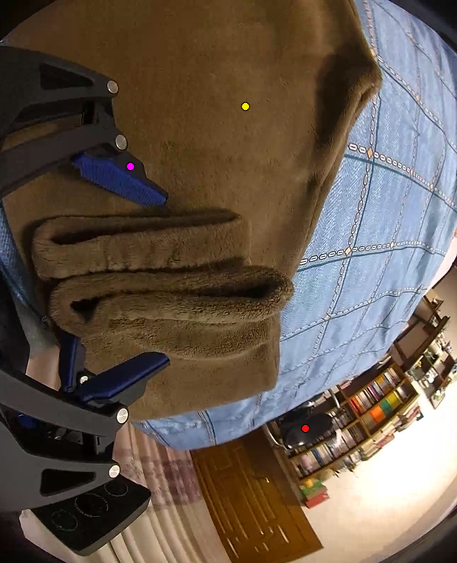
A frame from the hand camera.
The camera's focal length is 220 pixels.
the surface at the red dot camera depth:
1333 millimeters
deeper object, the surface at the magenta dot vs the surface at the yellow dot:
The surface at the yellow dot
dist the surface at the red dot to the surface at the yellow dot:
1878 millimeters
